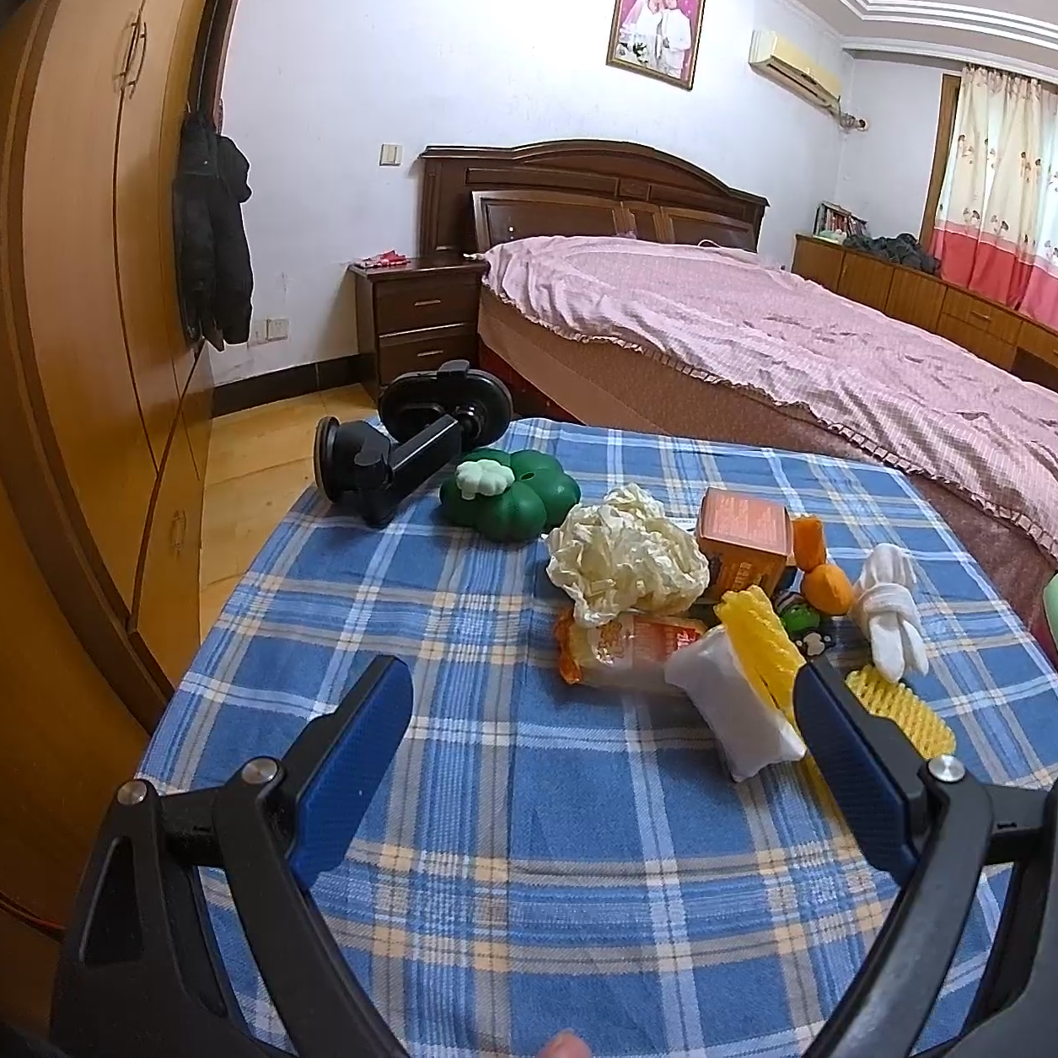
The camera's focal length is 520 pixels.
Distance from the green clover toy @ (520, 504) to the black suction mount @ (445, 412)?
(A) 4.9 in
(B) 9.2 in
A
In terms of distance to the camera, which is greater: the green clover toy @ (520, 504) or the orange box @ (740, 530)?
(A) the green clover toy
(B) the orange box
A
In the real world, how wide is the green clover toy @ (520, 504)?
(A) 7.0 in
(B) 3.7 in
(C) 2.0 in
B
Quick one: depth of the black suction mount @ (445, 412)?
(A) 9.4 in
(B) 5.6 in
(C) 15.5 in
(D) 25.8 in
C
